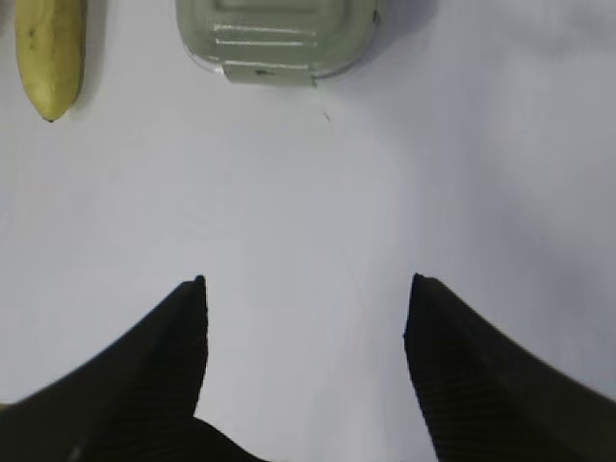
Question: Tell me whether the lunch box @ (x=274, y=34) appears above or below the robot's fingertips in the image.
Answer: Above.

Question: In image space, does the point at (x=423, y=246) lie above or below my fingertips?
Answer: Above.

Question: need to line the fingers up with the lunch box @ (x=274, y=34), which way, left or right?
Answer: Left.

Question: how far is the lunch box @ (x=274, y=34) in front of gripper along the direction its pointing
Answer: About 14.0 cm.

